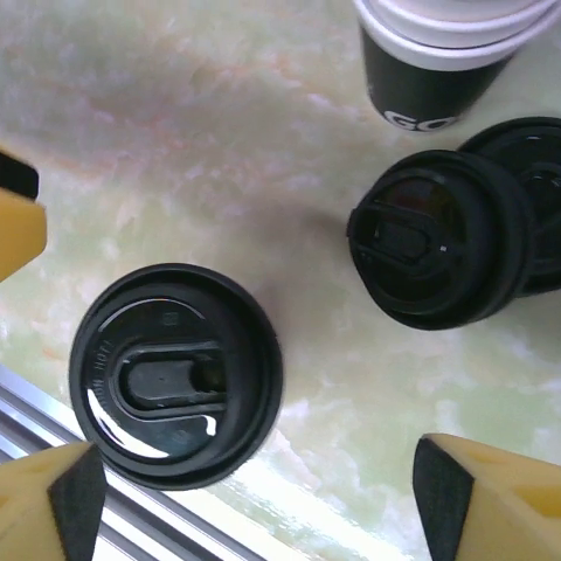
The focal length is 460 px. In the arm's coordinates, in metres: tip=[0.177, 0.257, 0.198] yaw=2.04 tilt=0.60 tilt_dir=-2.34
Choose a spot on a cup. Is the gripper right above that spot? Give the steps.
Cup: at (423, 87)
Going straight down, the gripper lands at: (327, 380)
Error right in the image: about 0.056 m
Error up in the image: about 0.139 m
Image right, in the arm's axes = (cos(yaw), sin(yaw)) = (cos(2.04), sin(2.04)) = (-0.452, 0.892)
Image up, in the arm's axes = (-sin(yaw), cos(yaw)) = (-0.892, -0.452)
Move = error right * image right + error up * image up = 0.056 * (-0.452, 0.892) + 0.139 * (-0.892, -0.452) = (-0.149, -0.013) m
Target = tip + move = (0.177, 0.257) + (-0.149, -0.013) = (0.028, 0.244) m
Distance to move = sqrt((-0.149)^2 + (-0.013)^2) = 0.150 m
Lined up (within 0.02 m)? 0.150 >= 0.02, so no
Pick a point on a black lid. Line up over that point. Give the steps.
Black lid: at (175, 373)
Going straight down, the gripper lands at: (327, 380)
Error right in the image: about -0.045 m
Error up in the image: about 0.014 m
Image right, in the arm's axes = (cos(yaw), sin(yaw)) = (cos(2.04), sin(2.04)) = (-0.452, 0.892)
Image up, in the arm's axes = (-sin(yaw), cos(yaw)) = (-0.892, -0.452)
Move = error right * image right + error up * image up = -0.045 * (-0.452, 0.892) + 0.014 * (-0.892, -0.452) = (0.008, -0.046) m
Target = tip + move = (0.177, 0.257) + (0.008, -0.046) = (0.185, 0.211) m
Distance to move = sqrt(0.008^2 + (-0.046)^2) = 0.047 m
Lined up to begin with (within 0.02 m)? 0.047 >= 0.02, so no
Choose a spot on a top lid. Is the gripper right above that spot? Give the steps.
Top lid: at (428, 230)
Going straight down, the gripper lands at: (327, 380)
Error right in the image: about 0.054 m
Error up in the image: about 0.073 m
Image right, in the arm's axes = (cos(yaw), sin(yaw)) = (cos(2.04), sin(2.04)) = (-0.452, 0.892)
Image up, in the arm's axes = (-sin(yaw), cos(yaw)) = (-0.892, -0.452)
Move = error right * image right + error up * image up = 0.054 * (-0.452, 0.892) + 0.073 * (-0.892, -0.452) = (-0.090, 0.015) m
Target = tip + move = (0.177, 0.257) + (-0.090, 0.015) = (0.087, 0.272) m
Distance to move = sqrt((-0.090)^2 + 0.015^2) = 0.091 m
Lined up (within 0.02 m)? 0.091 >= 0.02, so no
